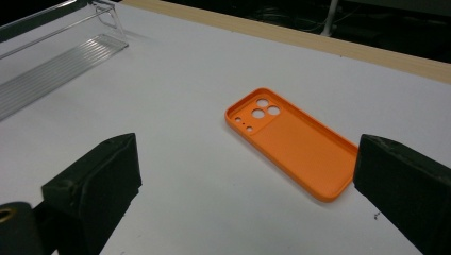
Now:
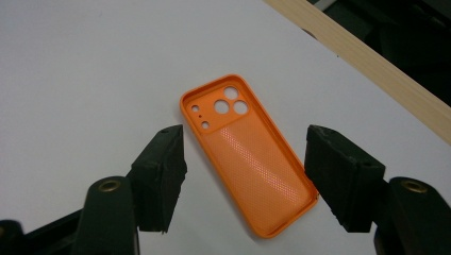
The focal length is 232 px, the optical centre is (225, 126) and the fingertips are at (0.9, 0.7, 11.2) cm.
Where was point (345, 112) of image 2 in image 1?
[364, 92]
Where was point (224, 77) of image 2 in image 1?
[254, 91]
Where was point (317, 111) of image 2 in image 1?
[339, 97]
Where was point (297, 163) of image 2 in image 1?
[339, 138]
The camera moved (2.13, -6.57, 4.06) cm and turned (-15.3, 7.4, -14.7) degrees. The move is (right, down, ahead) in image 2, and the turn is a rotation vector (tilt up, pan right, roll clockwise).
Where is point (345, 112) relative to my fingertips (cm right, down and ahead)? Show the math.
In image 1: (364, 92)
Lens distortion: small
With the camera's turn undone = (364, 92) rotated by (15.3, -7.4, 14.7) degrees = (344, 64)
Shift in y = 64 - 112 = -48 px
Pixels from centre = 64 - 126 = -62 px
Depth = (focal length * move down - pixels from centre * move ahead) / shift = (232 * (-6.57) - (-62) * 4.06) / (-48) = (-1524.24 - (-251.72)) / (-48) = -1272.52 / (-48) = 26.5 cm
Right of the camera = (x - centre x) * depth / focal length = (345 - 225) * 26.5 / 232 = 13.7 cm
Down from the camera = (y - centre y) * depth / focal length = (112 - 126) * 26.5 / 232 = -1.6 cm
From the fingertips = (right, down, depth) - fingertips = (13.7, -1.6, 26.5) - (0.9, 0.7, 11.2) = (12.8, -2.3, 15.3) cm
Is that point where the fingertips would close? no
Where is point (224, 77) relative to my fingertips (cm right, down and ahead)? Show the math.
In image 1: (254, 91)
Lens distortion: small
With the camera's turn undone = (254, 91) rotated by (15.3, -7.4, 14.7) degrees = (242, 30)
Shift in y = 30 - 77 = -47 px
Pixels from centre = 30 - 126 = -96 px
Depth = (focal length * move down - pixels from centre * move ahead) / shift = (232 * (-6.57) - (-96) * 4.06) / (-47) = (-1524.24 - (-389.76)) / (-47) = -1134.48 / (-47) = 24.1 cm
Right of the camera ~ 0.0 cm
Down from the camera ~ -5.2 cm
From the fingertips = (right, down, depth) - fingertips = (0.0, -5.2, 24.1) - (0.9, 0.7, 11.2) = (-0.9, -5.9, 12.9) cm
Is that point where the fingertips would close? no
